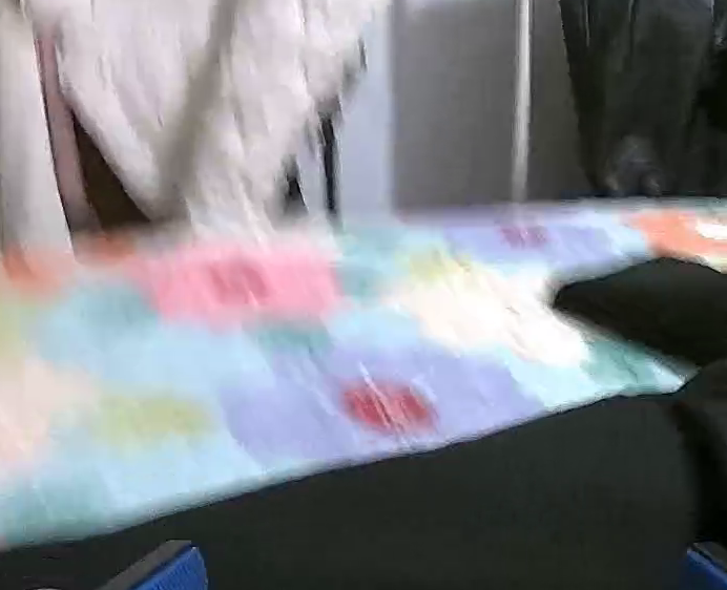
A string stretched from the point at (8, 302) to the point at (447, 387) would measure 325 millimetres.
The point at (273, 400) appears at a camera distance of 363 millimetres.
Of the point at (282, 62) and the point at (581, 363), the one in front from the camera's view is the point at (581, 363).
The picture puts the point at (154, 192) at a depth of 846 millimetres.
